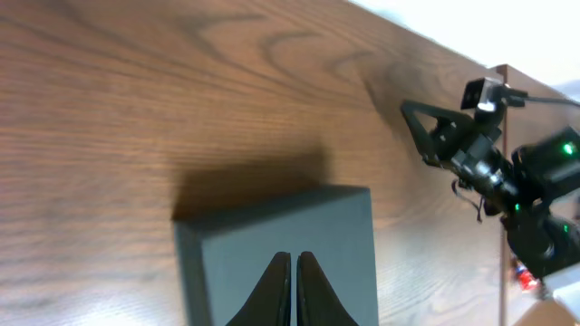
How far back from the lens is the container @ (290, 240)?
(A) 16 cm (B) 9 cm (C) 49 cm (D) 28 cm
(D) 28 cm
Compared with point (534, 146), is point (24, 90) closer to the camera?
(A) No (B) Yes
(B) Yes
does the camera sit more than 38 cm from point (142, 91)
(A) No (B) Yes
(A) No
